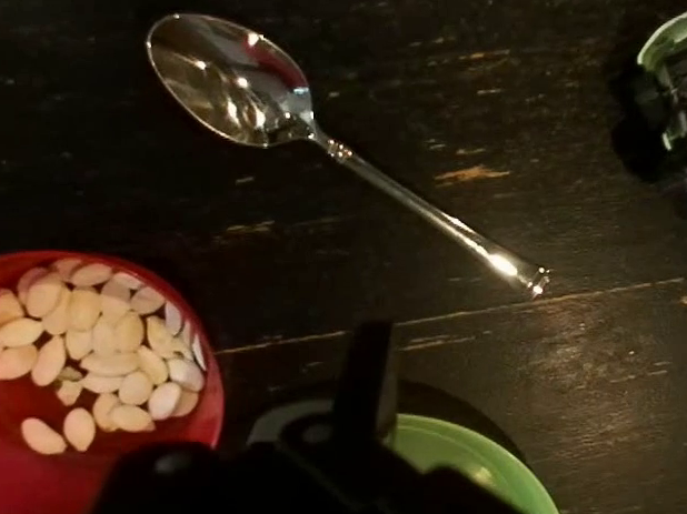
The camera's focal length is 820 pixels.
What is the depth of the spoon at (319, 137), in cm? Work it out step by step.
True size: about 19.6 cm
Edge pixels: (153, 27), (544, 287)
Apparent size = sqrt((544 - 153)^2 + (287 - 27)^2) = 470 px
Distance from the camera = focal length * true size / apparent size = 820 * 19.6 / 470 = 34.2 cm
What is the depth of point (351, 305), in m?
0.36
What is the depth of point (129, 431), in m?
0.36
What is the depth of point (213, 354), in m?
0.33
